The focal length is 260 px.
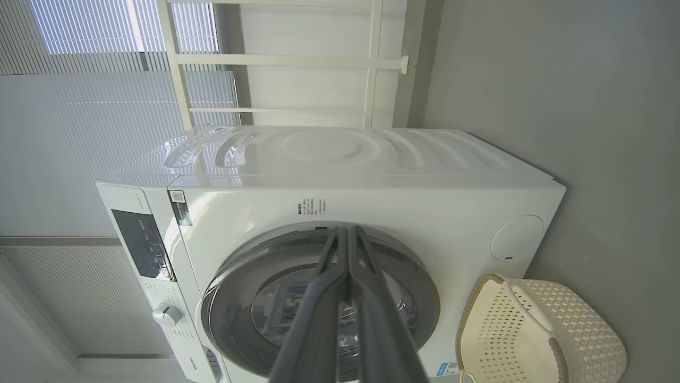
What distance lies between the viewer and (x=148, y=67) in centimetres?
94.8

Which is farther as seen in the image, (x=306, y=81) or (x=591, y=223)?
(x=306, y=81)

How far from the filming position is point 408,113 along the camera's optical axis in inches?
37.76

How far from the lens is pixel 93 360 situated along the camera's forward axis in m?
1.706

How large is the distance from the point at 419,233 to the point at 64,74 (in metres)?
1.396

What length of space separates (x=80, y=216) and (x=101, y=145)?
457 millimetres

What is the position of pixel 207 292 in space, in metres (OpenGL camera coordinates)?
(-0.209, -0.160, -0.408)

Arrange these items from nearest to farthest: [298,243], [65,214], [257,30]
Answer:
[298,243] < [257,30] < [65,214]

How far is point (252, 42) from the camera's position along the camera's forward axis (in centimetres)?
90.6

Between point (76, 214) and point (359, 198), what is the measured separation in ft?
5.088

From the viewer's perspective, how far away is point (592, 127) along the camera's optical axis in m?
0.379

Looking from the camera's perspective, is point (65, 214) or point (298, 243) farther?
point (65, 214)

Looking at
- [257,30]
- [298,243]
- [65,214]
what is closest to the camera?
[298,243]

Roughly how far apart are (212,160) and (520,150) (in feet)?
1.949

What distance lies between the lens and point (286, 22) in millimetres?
874

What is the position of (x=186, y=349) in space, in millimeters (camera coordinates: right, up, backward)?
(-327, -338, -542)

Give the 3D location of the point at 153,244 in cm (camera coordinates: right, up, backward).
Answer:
(-29.8, -8.6, -41.0)

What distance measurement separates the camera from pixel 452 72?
78.5 cm

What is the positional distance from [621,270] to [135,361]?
250.5 centimetres

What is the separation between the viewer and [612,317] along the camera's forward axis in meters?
0.344

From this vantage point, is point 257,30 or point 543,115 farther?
point 257,30

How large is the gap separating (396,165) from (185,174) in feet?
1.094

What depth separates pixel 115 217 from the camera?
0.389 m
